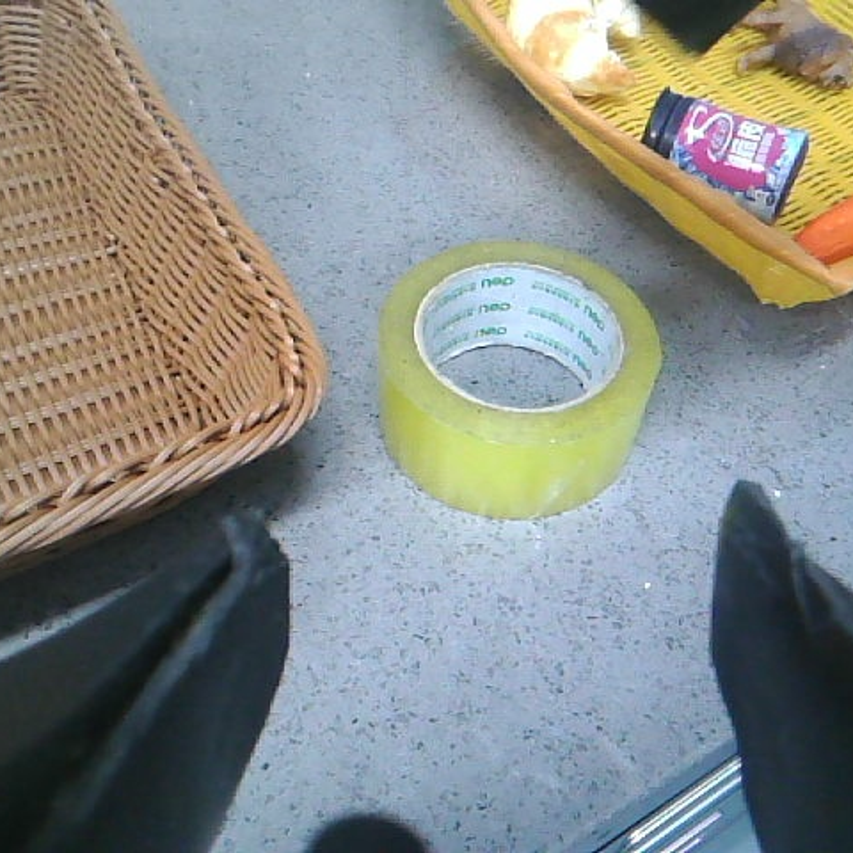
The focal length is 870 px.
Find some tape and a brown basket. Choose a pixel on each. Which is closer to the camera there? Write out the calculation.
Tape: pixel (491, 461), depth ≈ 31.1 cm
Brown basket: pixel (135, 347), depth ≈ 35.6 cm
Depths: 31.1 < 35.6
Closer: tape
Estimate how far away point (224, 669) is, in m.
0.092
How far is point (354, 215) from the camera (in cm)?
44.9
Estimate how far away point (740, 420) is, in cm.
38.5
